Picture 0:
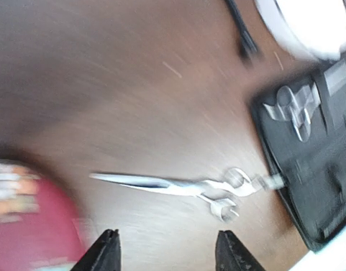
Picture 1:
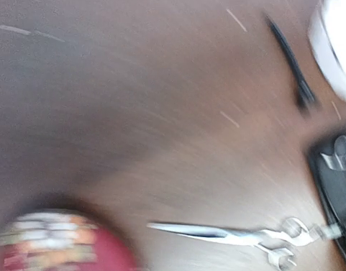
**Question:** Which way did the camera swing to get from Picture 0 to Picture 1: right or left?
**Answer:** left

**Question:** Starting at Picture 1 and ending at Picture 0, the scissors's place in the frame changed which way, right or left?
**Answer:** left

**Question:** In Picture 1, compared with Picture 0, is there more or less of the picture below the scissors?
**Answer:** less

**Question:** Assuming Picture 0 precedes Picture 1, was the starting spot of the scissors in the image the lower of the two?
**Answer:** no

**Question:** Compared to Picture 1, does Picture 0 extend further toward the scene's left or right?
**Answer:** right

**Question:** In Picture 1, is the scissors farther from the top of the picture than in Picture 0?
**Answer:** yes

